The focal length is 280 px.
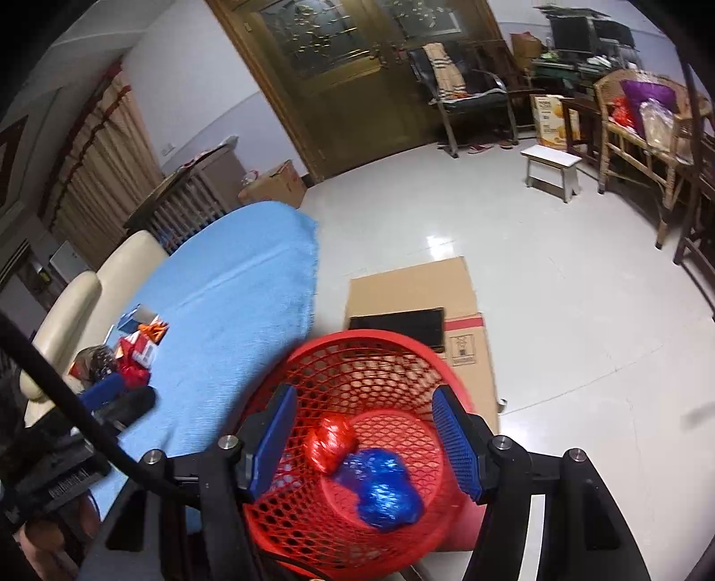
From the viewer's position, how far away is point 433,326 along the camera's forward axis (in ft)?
1.332

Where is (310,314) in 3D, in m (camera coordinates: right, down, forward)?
(-0.058, 0.000, 0.311)

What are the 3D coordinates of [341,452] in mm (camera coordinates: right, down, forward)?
(-24, 165, 301)

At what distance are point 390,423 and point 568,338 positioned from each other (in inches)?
28.00

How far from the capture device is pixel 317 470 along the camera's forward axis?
1.028 feet

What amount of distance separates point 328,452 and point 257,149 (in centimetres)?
270.2

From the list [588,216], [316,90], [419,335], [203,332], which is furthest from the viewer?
[316,90]

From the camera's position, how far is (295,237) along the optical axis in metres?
0.391

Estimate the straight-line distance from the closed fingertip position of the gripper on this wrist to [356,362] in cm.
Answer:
17.5

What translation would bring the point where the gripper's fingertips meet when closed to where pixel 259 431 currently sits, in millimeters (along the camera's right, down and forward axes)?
(-35, 2, -49)

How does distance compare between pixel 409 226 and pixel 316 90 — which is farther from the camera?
pixel 316 90

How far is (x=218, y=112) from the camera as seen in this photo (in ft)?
5.873

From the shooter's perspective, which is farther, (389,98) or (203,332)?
(389,98)

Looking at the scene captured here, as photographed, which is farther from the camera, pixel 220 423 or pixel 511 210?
pixel 511 210

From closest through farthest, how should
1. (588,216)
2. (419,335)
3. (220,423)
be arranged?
(220,423), (419,335), (588,216)

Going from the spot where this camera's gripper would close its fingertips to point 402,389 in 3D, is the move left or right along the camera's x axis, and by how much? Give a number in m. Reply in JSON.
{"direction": "right", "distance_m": 0.046}

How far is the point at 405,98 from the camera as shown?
186.0cm

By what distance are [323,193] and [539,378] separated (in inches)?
86.38

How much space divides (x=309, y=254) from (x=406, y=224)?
3.812 ft

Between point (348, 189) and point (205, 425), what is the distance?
2.160 m

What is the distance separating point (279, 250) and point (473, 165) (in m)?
1.781

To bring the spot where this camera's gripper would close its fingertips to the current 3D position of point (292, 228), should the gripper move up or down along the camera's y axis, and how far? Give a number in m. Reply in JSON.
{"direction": "up", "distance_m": 0.175}

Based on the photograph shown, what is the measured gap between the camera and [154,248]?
93.5 cm

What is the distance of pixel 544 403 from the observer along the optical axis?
0.617 meters

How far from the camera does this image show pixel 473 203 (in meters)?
1.307

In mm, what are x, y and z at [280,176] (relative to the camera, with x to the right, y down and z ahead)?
(-662, -1141, 1990)

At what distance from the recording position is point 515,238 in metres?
1.037
